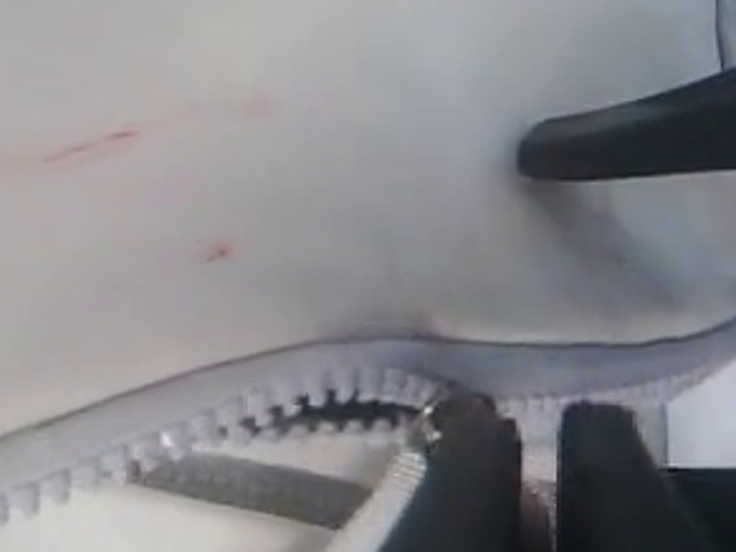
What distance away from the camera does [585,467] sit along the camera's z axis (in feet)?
0.335

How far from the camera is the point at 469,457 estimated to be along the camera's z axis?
0.342 ft

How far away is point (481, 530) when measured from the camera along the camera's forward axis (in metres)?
0.093

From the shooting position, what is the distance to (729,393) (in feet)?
1.530

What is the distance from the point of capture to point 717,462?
0.461m
